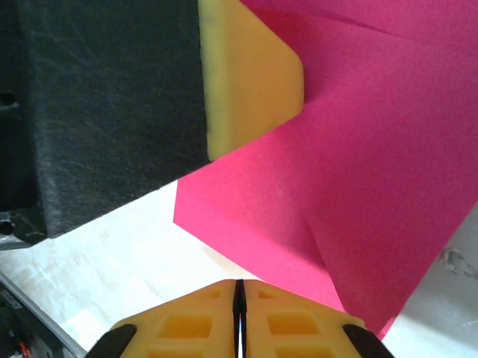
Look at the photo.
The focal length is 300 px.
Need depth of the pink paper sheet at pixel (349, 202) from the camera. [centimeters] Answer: The camera is 9.0 cm from the pink paper sheet at pixel (349, 202).
